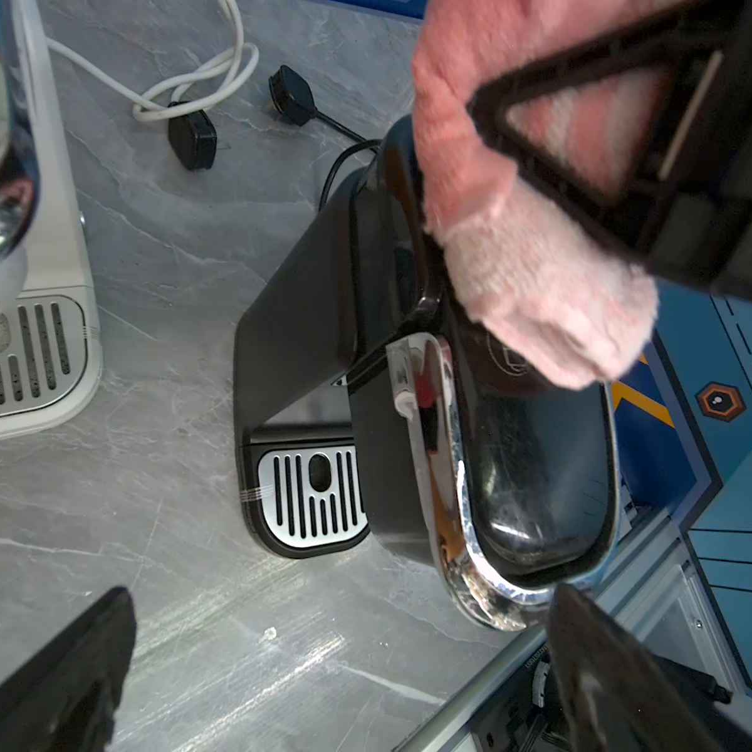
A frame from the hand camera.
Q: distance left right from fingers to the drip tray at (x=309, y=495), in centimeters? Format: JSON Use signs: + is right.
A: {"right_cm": -2.8}
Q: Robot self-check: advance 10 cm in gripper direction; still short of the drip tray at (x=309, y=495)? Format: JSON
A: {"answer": true}
